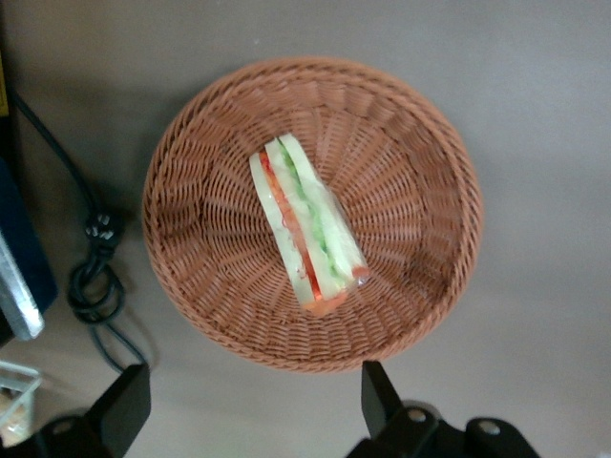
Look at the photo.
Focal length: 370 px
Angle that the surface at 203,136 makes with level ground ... 61°
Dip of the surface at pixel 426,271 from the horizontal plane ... 60°
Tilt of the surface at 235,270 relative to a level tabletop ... 3°
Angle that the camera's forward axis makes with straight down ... 22°
